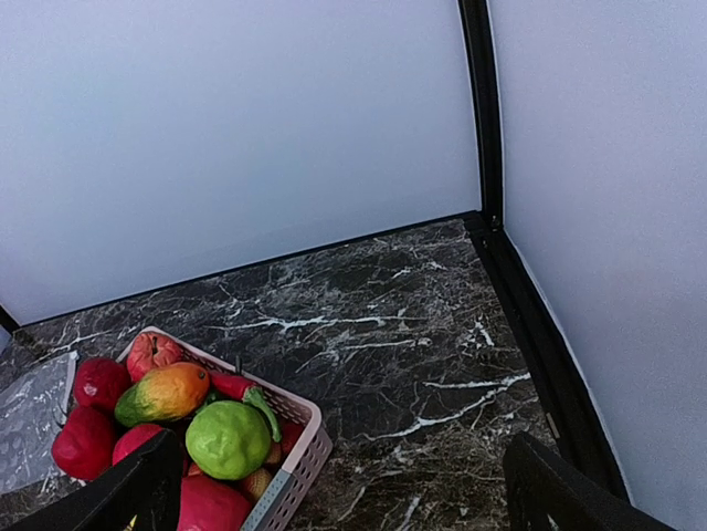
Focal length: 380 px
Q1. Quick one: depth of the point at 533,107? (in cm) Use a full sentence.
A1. Along the camera's viewing axis, the point at 533,107 is 36.5 centimetres out.

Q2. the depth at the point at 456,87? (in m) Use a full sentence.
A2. Relative to the camera, the point at 456,87 sits at a depth of 0.481 metres.

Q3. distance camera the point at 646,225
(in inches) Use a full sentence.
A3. The point at 646,225 is at a depth of 8.4 inches.

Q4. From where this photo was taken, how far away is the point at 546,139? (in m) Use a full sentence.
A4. In camera coordinates, the point at 546,139 has a depth of 0.356 metres.

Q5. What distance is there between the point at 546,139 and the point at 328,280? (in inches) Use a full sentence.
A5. From the point at 546,139 to the point at 328,280 it is 13.8 inches.

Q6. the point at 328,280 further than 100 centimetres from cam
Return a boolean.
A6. False

